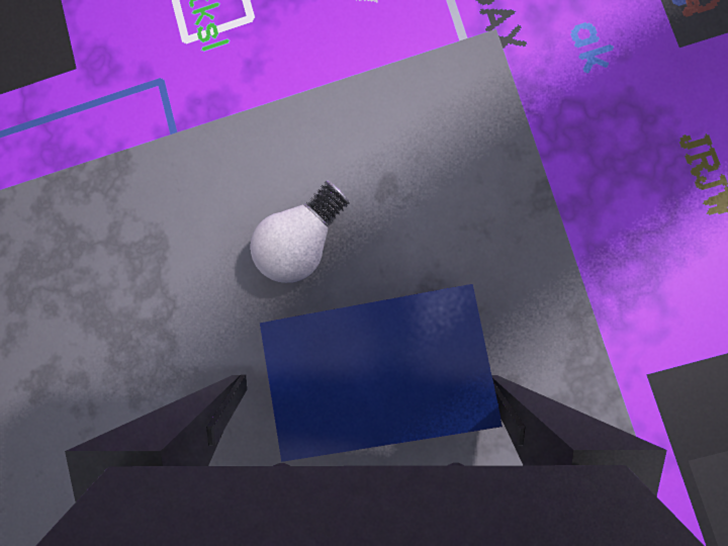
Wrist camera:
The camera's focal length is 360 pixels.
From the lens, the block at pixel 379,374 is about eleven centimetres away.
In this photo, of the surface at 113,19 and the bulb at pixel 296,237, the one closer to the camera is the bulb at pixel 296,237.
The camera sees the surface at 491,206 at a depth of thirteen centimetres.
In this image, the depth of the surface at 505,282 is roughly thirteen centimetres.
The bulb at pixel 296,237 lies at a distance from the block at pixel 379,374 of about five centimetres.
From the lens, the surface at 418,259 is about fourteen centimetres away.
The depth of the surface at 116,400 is fourteen centimetres.
